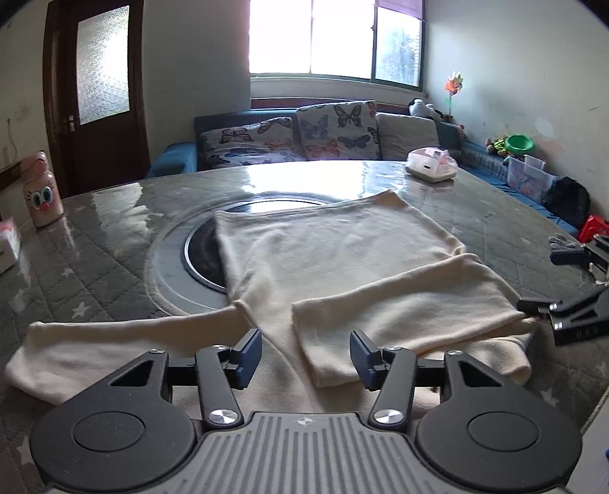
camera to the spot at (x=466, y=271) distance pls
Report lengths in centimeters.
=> It's about 25.8 centimeters away.
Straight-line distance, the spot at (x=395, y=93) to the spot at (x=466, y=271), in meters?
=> Close to 3.150 meters.
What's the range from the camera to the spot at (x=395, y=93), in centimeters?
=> That's 260.7 centimeters.
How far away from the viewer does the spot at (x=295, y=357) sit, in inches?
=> That's 7.3 inches.
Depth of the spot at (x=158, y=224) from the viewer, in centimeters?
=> 37.9 centimeters, roughly.
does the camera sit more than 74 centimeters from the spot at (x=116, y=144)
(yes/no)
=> Yes
